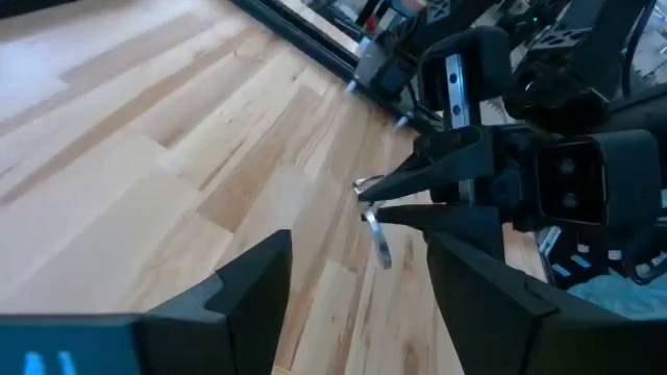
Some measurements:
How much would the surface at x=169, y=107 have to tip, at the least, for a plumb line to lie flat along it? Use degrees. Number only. 90
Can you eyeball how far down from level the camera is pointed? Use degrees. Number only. 39
